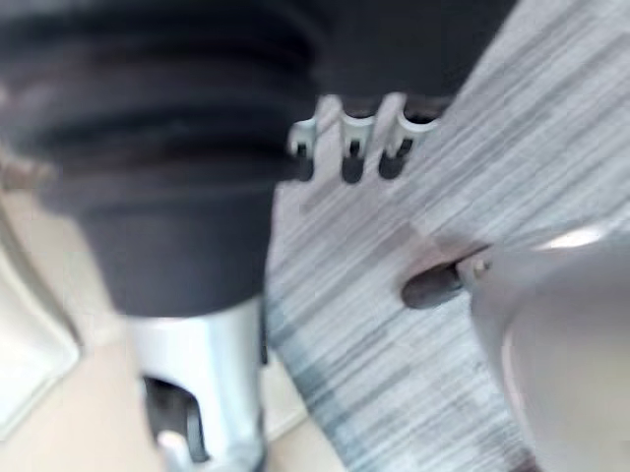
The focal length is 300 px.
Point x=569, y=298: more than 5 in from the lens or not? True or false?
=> true
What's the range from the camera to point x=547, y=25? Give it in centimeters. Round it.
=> Its depth is about 56 cm.
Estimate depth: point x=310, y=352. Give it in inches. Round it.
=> Approximately 24 in.
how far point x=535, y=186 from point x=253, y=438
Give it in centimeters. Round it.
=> approx 64 cm
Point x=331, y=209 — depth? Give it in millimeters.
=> Its depth is about 645 mm.
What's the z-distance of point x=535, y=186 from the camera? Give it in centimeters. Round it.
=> Point x=535, y=186 sits about 52 cm away.
